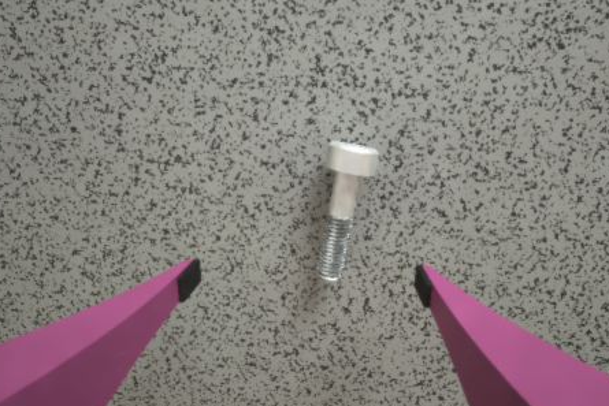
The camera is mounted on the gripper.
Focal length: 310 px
Operator: Sideways, where's the bolt @ (342, 201) compared to the fingertips?
Robot: 1.4 cm to the right.
Operator: Shift the hand to face the surface at (497, 45): how much over and up or down?
Robot: 8.3 cm to the right and 9.2 cm up.
Operator: Gripper-frame vertical error to the bolt @ (342, 201)?
Robot: 2.5 cm up.
Operator: Please estimate the fingertips' distance from the surface at (190, 402).
Robot: About 12.9 cm.
Operator: Is my end effector aligned on the surface at (505, 171) inside 4.4 cm? Return a boolean.
Robot: False
